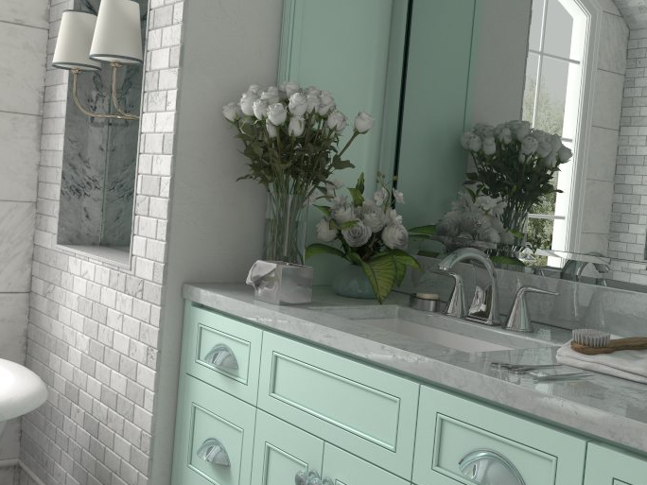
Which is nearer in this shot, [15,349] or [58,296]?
[58,296]

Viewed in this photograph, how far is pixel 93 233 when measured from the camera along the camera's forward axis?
337cm

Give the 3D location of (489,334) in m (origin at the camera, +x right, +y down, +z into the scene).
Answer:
(0.44, 0.24, 2.26)

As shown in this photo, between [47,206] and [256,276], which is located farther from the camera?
[47,206]

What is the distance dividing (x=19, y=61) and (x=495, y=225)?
6.82 feet

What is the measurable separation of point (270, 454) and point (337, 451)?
0.30 meters

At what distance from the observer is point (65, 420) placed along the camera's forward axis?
3.15 metres

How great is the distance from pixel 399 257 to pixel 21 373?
1338mm

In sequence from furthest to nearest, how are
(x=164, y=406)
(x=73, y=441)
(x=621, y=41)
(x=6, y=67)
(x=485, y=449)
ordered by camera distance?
(x=6, y=67) > (x=73, y=441) > (x=164, y=406) > (x=621, y=41) > (x=485, y=449)

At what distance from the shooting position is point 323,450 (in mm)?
2031

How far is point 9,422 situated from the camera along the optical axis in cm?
353

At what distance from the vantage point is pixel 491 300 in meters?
2.30

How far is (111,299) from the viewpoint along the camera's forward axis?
286 centimetres

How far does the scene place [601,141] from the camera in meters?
2.28

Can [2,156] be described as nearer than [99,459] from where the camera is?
No

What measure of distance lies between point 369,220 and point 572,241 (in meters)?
0.59

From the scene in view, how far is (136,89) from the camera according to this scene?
3172 mm

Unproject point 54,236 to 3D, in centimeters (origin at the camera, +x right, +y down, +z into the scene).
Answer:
(-108, -2, 332)

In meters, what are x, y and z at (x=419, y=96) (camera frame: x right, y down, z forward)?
(0.32, -0.49, 2.83)

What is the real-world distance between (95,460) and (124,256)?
0.73 metres

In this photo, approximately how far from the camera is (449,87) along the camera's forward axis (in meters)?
2.72

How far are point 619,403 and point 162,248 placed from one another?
58.8 inches

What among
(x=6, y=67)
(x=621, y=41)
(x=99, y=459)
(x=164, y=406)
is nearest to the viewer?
(x=621, y=41)
